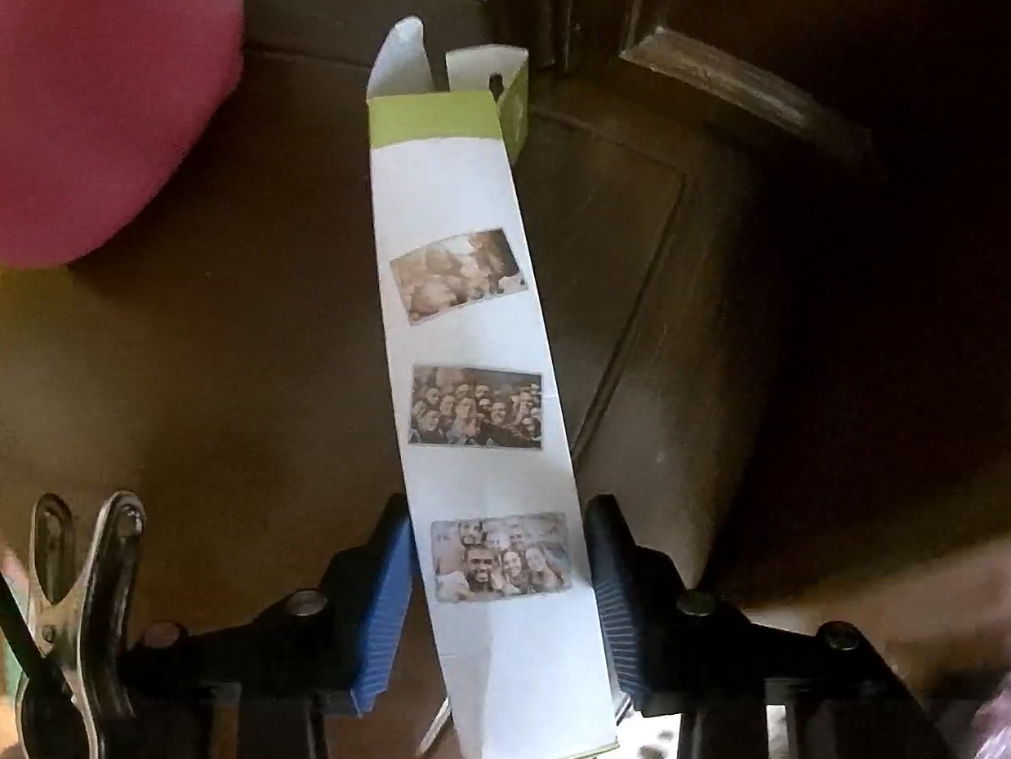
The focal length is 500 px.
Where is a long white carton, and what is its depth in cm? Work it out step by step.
Position in the image: (481, 402)
Edge pixels: (393, 404), (555, 382)
Size in the image = √((555 − 393)² + (404 − 382)²) = 163 px
Real size ≈ 4.0 cm
Distance = focal length × real size ÷ size in the image = 500 × 4.0 ÷ 163 = 12.3 cm
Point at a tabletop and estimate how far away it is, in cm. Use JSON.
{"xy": [220, 362], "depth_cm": 17.7}
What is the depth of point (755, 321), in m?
0.172
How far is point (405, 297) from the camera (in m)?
0.126
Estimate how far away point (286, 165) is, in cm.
18.7
